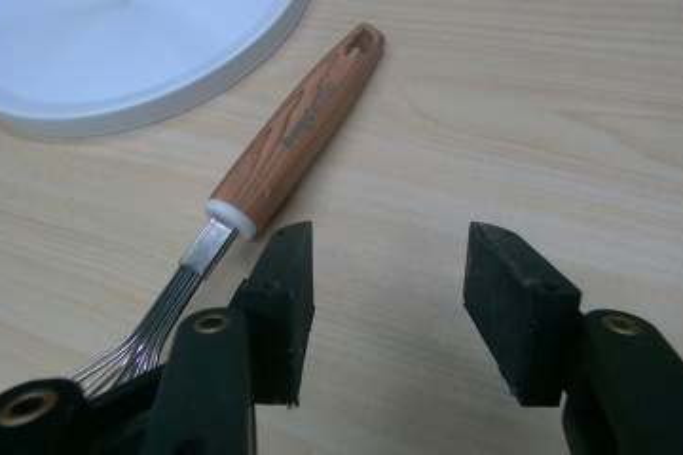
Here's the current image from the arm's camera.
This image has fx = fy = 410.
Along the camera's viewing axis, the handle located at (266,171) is 15.1 cm out.
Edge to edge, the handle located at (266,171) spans 2.2 cm.
